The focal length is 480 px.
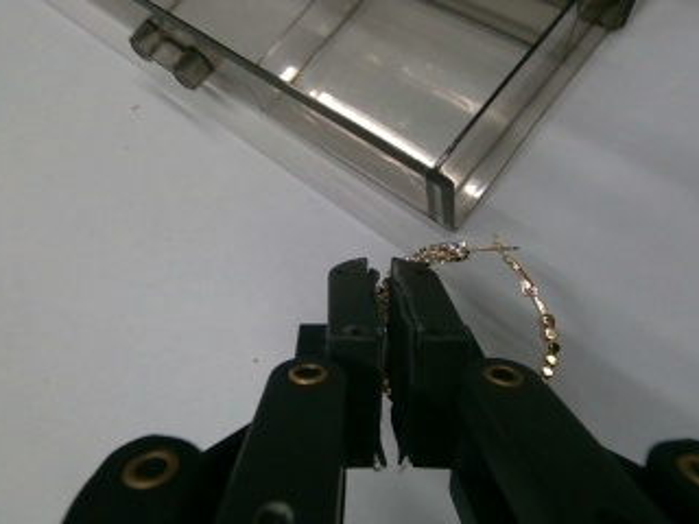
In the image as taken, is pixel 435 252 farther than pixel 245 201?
No

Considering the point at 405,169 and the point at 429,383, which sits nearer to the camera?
the point at 429,383

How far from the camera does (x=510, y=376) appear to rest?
0.07 meters

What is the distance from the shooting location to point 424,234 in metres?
0.14

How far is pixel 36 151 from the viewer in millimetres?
182

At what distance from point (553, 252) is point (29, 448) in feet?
0.54

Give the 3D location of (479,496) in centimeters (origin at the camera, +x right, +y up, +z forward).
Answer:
(1.7, -3.1, 6.3)

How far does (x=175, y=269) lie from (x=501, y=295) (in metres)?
0.10

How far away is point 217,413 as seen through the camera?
0.13 meters

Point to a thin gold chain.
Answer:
(545,319)

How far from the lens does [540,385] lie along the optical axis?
6.6cm

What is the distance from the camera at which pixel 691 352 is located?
11.5cm

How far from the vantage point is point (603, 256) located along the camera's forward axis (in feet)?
0.41

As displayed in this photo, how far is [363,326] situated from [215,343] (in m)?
0.08

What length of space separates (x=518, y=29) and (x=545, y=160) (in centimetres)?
4.9

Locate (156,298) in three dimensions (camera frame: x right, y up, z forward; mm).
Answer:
(-62, -12, 149)

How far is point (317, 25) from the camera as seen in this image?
17.4 centimetres

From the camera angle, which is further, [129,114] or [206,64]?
[129,114]
